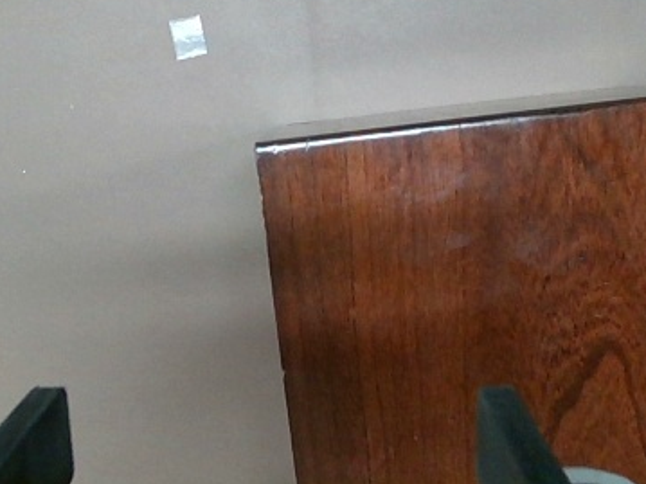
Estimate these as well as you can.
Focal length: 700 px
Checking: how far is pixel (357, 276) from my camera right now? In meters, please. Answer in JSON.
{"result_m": 0.334}

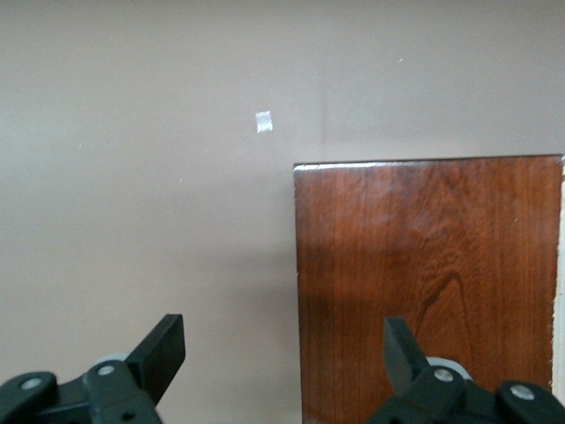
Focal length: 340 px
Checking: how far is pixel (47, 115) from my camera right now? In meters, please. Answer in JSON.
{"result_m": 0.568}

